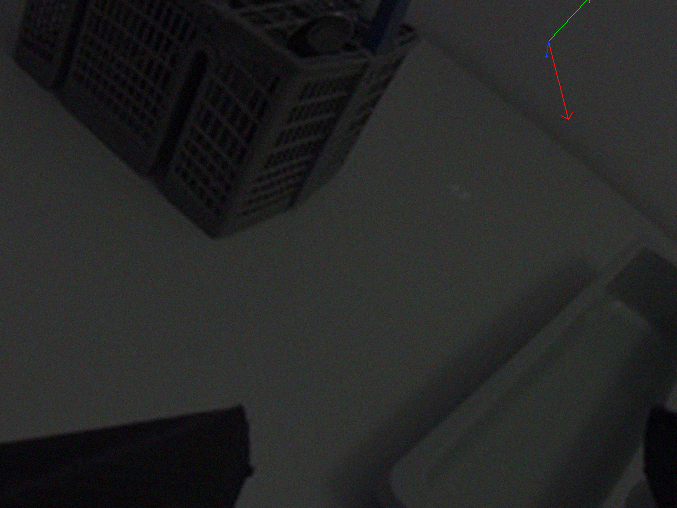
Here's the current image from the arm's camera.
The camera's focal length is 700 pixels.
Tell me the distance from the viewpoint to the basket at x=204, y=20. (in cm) 33.8 cm.
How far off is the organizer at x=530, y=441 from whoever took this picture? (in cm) 37.2 cm.
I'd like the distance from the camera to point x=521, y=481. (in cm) 34.6 cm.
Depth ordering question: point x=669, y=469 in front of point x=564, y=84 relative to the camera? Yes.
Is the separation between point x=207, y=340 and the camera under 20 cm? No.
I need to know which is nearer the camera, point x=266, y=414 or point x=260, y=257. Point x=266, y=414.
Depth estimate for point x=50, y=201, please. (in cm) 35.6 cm.
